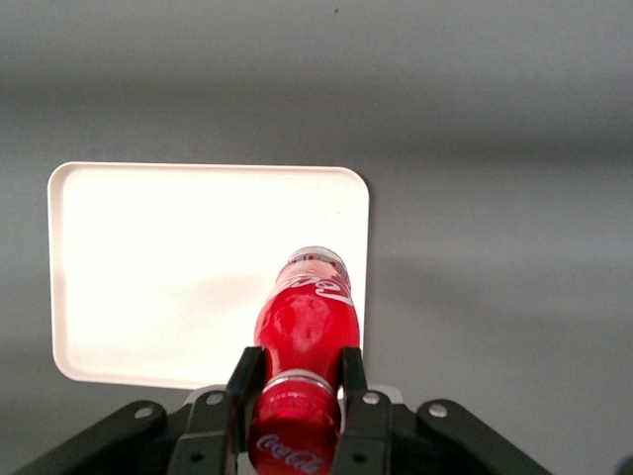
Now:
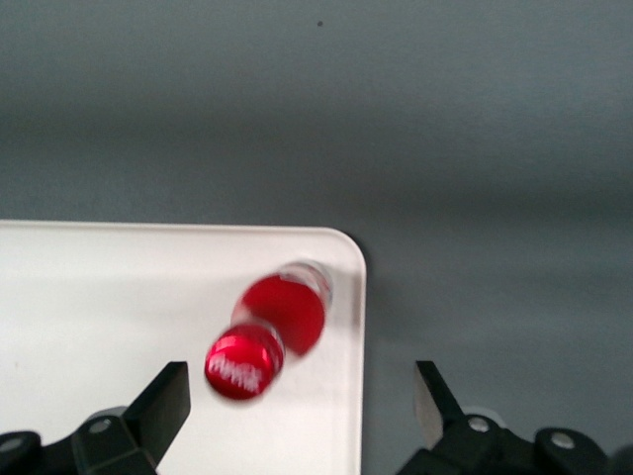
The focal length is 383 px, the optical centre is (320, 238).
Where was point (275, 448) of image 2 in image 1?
hidden
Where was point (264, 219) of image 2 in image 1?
[293, 161]
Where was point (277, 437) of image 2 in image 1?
hidden
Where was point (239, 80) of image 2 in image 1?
[274, 54]
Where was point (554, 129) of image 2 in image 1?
[514, 93]
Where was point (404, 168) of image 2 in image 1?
[398, 123]
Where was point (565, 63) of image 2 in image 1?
[524, 42]
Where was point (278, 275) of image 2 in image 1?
moved
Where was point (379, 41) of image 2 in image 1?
[381, 24]
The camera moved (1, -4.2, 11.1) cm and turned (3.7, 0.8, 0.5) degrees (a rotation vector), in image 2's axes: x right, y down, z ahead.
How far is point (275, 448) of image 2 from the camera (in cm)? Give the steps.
In image 1: hidden, so can't triangulate
Estimated depth ≈ 32.4 cm
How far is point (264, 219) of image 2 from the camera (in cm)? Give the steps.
In image 1: (293, 161)
Lens distortion: small
Corrected for the turn = (293, 161) rotated by (-3.7, -0.8, -0.5) degrees = (287, 187)
Shift in y = 187 - 219 = -32 px
Pixels from centre = 187 - 238 = -51 px
Depth = (focal length * move down - pixels from centre * move ahead) / shift = (383 * (-4.2) - (-51) * 11.1) / (-32) = (-1608.6 - (-566.1)) / (-32) = -1042.5 / (-32) = 32.6 cm
